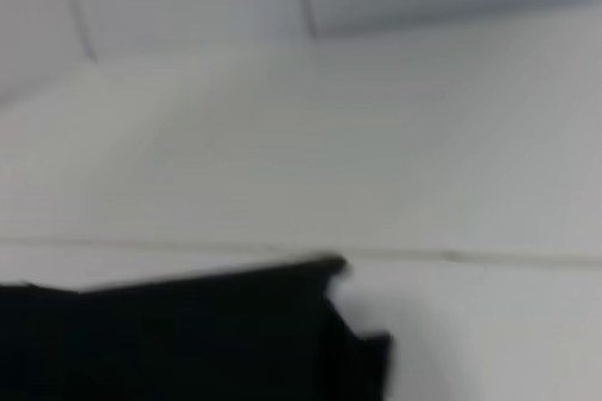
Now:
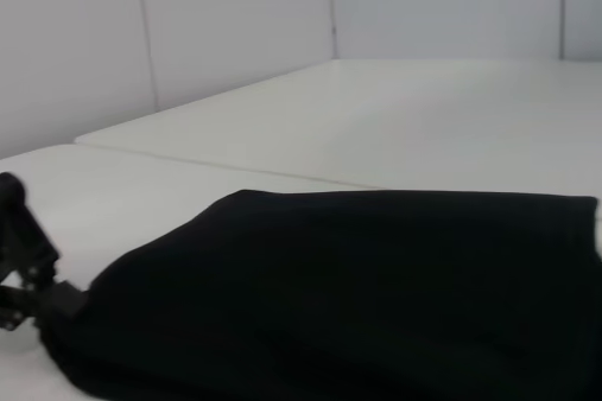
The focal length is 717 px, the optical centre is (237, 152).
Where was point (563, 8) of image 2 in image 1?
out of view
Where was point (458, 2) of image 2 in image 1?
out of view
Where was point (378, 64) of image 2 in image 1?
[135, 57]
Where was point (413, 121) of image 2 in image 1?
[164, 131]
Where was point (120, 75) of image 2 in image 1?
out of view
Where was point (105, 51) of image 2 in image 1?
out of view
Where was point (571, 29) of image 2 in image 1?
[315, 1]
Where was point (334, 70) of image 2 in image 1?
[88, 70]
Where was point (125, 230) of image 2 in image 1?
out of view
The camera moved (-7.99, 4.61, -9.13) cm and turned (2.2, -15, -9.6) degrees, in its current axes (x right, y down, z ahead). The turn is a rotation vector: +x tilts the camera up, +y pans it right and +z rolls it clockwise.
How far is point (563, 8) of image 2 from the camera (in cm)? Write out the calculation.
In image 1: out of view, so can't triangulate
Depth by eye ≈ 101.2 cm
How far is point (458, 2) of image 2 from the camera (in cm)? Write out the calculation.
In image 1: out of view, so can't triangulate
Depth by eye ≈ 111.9 cm
